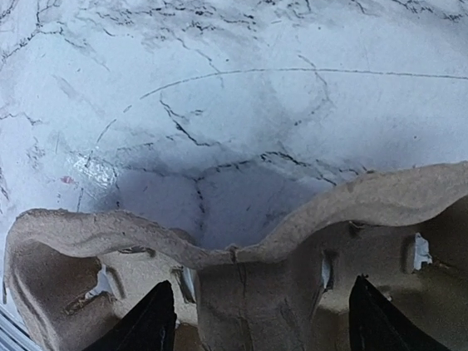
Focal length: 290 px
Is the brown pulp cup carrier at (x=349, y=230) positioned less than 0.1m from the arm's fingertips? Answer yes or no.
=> Yes
